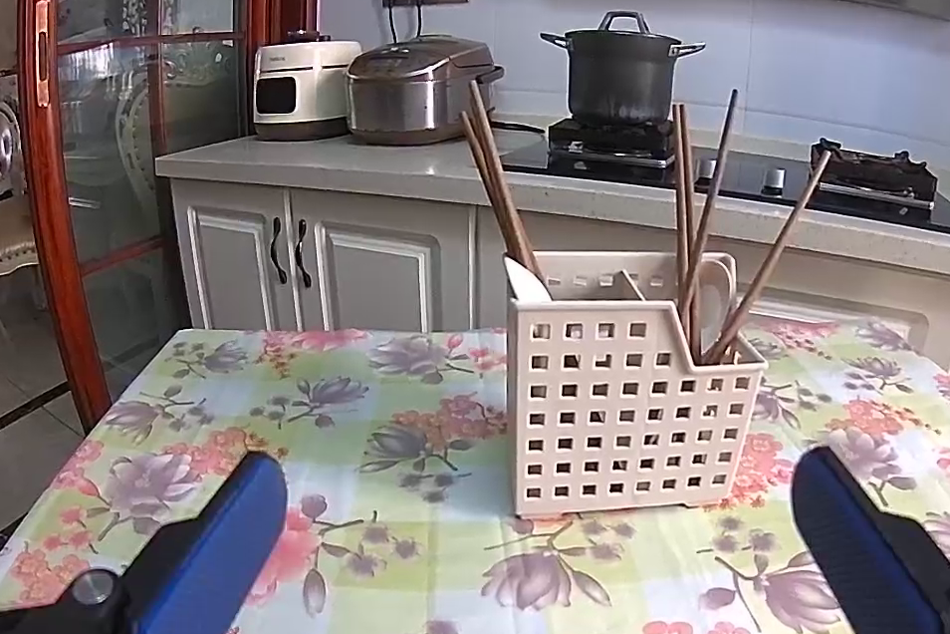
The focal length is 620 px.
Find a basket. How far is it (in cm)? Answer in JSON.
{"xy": [616, 422], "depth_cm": 34.0}
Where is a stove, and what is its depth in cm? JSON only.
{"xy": [887, 187], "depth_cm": 89.6}
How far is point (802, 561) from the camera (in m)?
0.324
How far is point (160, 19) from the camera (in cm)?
121.2
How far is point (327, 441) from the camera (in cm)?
42.8
